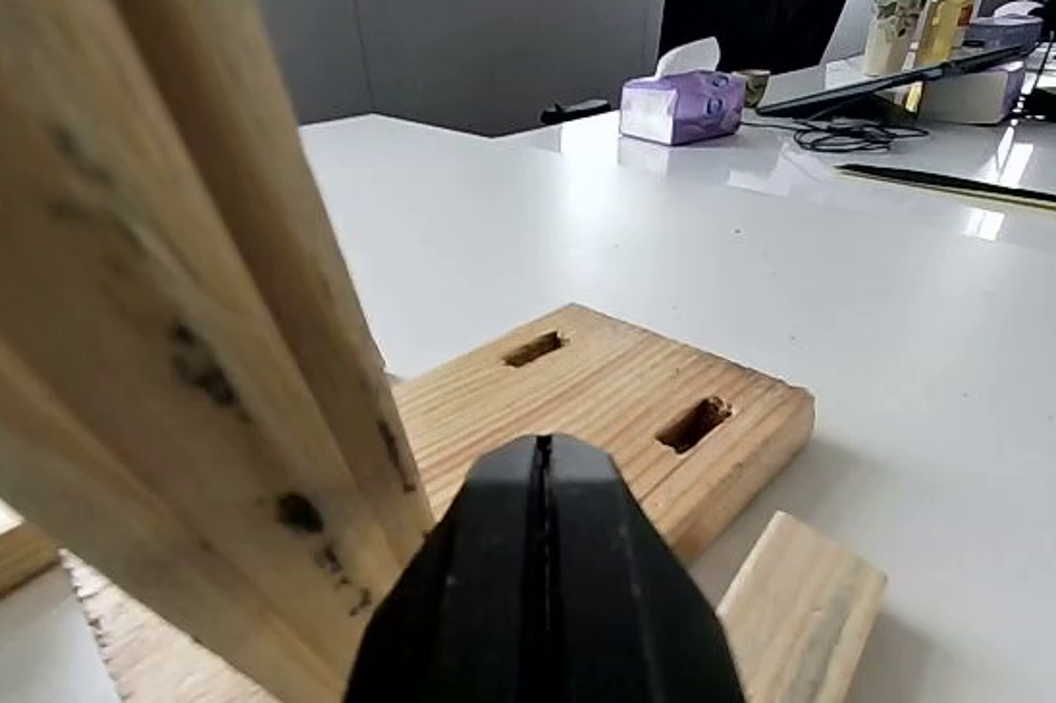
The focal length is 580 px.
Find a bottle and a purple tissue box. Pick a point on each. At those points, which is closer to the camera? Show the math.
Bottle: at (950, 12), depth: about 94.2 cm
Purple tissue box: at (694, 104), depth: about 68.5 cm
Compare the depths: 68.5 < 94.2
Answer: purple tissue box
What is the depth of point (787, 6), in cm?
151.2
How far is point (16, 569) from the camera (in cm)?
18.8
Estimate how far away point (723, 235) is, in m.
0.44
